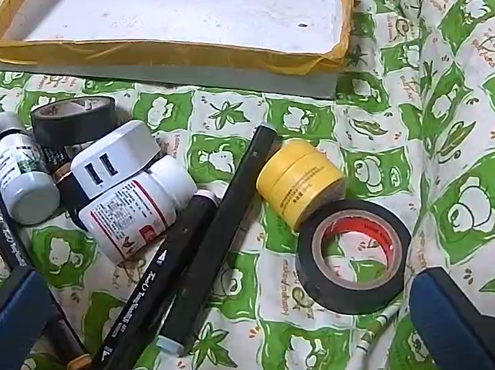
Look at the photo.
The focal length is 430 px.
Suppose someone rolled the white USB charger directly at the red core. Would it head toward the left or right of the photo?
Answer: right
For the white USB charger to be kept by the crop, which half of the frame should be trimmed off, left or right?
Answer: right
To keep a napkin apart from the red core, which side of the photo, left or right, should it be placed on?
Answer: left
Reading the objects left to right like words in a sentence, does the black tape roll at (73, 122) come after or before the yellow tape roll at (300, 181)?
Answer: before
